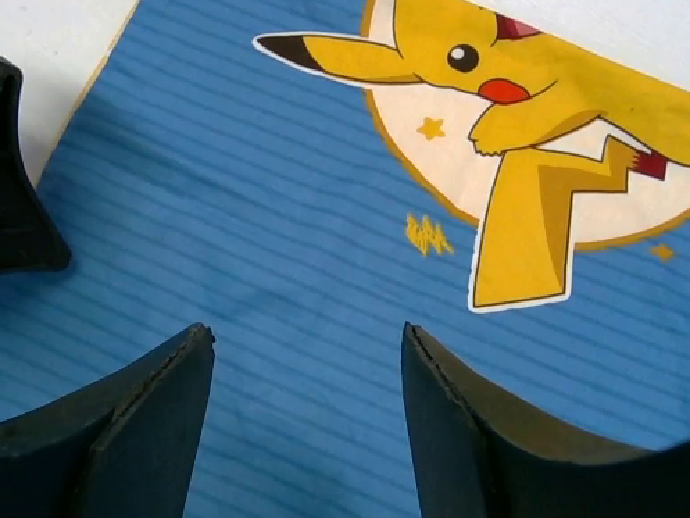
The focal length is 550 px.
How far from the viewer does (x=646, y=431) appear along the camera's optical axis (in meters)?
0.303

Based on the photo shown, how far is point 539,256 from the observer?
1.062 feet

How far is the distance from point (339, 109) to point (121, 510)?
0.961ft

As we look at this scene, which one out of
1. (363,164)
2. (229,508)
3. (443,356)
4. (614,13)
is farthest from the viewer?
(614,13)

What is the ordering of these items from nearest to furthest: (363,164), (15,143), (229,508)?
(15,143) < (229,508) < (363,164)

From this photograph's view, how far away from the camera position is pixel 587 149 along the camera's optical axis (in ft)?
1.115

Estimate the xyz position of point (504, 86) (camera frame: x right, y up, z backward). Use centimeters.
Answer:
(10.0, 10.7, -34.6)

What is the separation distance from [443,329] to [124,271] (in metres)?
0.191

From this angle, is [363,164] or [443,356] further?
[363,164]

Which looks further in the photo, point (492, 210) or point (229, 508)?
point (492, 210)

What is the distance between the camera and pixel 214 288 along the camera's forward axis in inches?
12.48

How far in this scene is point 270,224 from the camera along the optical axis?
32.6 cm

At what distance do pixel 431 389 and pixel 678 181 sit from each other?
0.304 meters

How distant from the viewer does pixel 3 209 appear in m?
0.259

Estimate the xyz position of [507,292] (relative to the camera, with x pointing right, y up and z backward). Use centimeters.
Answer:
(9.4, -2.0, -31.9)

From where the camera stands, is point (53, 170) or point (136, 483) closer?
point (136, 483)

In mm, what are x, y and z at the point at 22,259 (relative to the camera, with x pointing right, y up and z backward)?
(-168, 0, -277)

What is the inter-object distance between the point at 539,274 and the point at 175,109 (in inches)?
9.61

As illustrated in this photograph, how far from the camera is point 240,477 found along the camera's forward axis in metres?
0.291

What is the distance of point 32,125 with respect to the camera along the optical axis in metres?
0.338

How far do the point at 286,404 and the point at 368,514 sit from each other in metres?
0.073

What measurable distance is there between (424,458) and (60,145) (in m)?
0.313

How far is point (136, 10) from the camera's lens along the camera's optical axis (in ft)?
1.162
